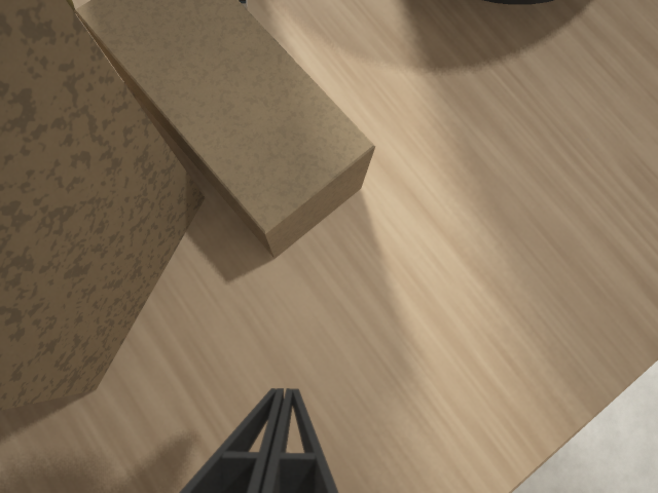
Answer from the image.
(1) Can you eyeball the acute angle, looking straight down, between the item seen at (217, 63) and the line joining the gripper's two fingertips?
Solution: 48°
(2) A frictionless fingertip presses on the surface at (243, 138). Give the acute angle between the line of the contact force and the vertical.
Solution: 0°
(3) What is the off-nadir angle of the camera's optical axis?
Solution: 13°
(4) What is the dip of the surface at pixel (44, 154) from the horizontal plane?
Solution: 90°
